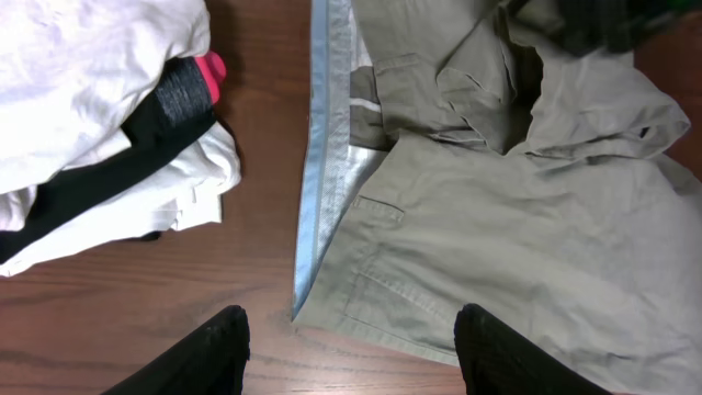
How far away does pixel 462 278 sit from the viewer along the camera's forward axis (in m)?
0.36

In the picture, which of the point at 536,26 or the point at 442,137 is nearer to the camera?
the point at 536,26

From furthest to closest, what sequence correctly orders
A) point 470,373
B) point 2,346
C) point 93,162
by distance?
point 2,346
point 93,162
point 470,373

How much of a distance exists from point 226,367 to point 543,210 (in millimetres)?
379

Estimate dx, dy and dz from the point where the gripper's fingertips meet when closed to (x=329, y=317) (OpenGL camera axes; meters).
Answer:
(-0.023, -0.082, -0.247)

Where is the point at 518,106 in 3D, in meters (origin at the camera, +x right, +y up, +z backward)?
(0.173, 0.095, -0.374)

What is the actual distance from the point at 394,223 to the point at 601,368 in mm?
261

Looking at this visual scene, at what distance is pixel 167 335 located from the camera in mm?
323

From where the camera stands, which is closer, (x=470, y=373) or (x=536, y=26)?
(x=470, y=373)

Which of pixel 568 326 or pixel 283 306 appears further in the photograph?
pixel 568 326

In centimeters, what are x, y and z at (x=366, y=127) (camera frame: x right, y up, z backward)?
(1.3, 7.2, -36.7)

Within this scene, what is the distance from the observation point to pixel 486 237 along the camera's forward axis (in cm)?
36.8

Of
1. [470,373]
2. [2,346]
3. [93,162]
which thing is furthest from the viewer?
[2,346]

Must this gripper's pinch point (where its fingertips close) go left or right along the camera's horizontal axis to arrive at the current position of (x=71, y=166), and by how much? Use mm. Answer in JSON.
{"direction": "left", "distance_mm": 186}

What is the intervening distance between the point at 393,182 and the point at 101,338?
0.30 m

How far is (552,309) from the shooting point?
0.37m

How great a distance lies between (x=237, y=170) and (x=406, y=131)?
0.17m

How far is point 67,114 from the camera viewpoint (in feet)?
0.69

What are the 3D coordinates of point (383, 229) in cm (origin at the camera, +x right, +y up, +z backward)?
(2.9, -3.2, -35.6)

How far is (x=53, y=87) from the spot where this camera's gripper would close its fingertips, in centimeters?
23.2

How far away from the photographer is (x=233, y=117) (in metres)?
0.35

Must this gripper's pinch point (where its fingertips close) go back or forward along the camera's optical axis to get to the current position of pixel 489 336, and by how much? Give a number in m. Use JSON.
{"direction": "back", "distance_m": 0.021}

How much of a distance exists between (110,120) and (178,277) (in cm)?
16.1

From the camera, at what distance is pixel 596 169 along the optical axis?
1.287 feet

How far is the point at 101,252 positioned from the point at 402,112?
31.8 centimetres

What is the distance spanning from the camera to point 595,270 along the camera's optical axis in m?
0.38

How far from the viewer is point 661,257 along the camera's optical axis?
0.39 m
